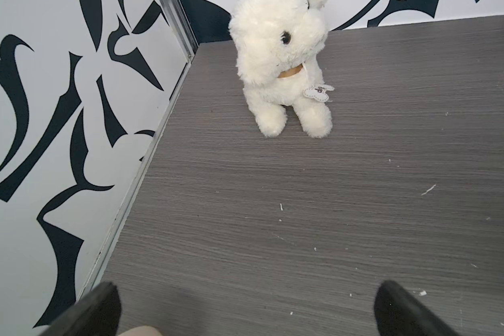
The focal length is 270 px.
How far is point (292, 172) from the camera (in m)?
0.40
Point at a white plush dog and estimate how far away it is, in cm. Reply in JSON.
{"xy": [278, 29], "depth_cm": 29.6}
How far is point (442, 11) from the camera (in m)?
0.52
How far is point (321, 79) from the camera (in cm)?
45.0
